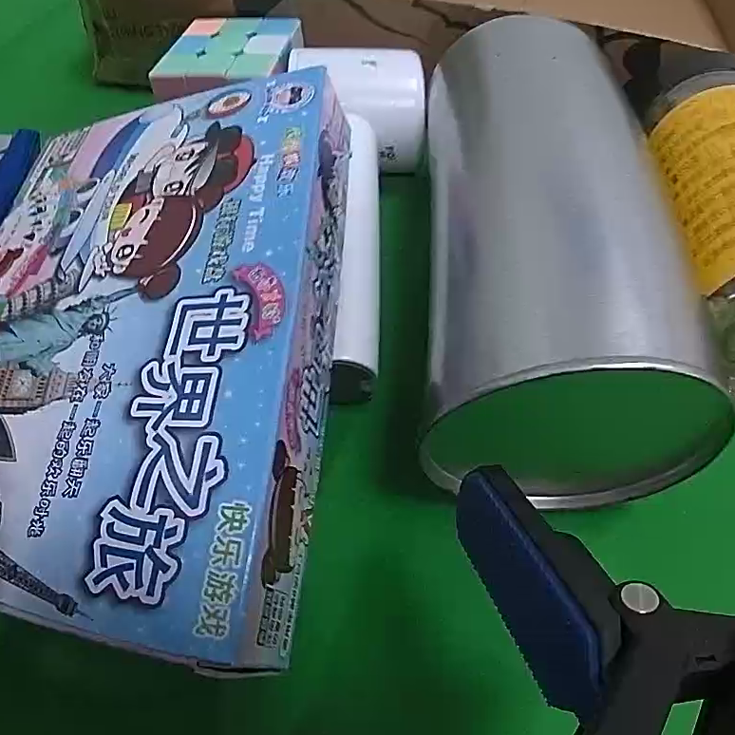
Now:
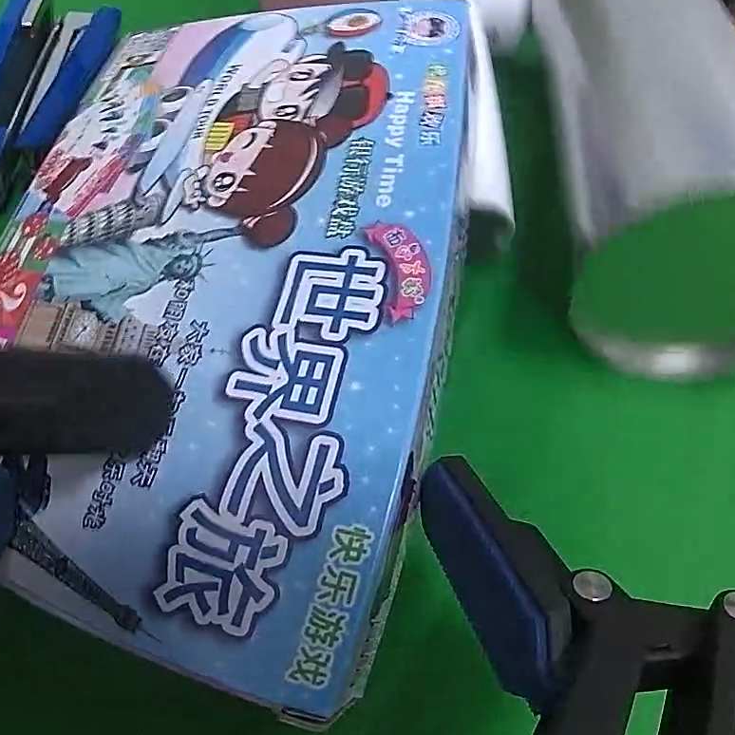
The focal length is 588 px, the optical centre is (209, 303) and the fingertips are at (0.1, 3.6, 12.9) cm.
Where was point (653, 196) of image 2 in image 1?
[514, 322]
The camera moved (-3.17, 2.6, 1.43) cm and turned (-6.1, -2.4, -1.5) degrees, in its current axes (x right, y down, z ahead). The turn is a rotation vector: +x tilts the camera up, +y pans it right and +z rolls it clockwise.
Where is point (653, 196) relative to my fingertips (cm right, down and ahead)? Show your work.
Same point in image 1: (514, 322)
Lens distortion: too large to triangulate
Depth by eye ≈ 9.7 cm
Right of the camera ≈ 9.4 cm
Down from the camera ≈ -2.3 cm
Offset = (right, down, depth) - fingertips = (9.4, -2.3, 9.7) - (0.1, 3.6, 12.9) = (9.3, -5.9, -3.2) cm
Would the fingertips close on that exact spot? no
